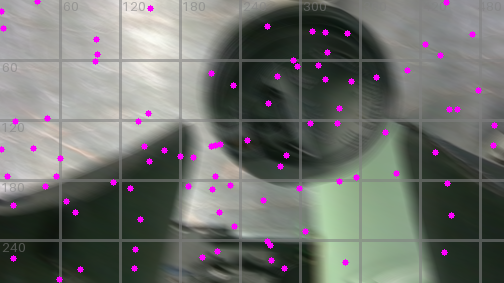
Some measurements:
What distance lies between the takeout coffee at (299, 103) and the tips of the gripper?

0.017 m

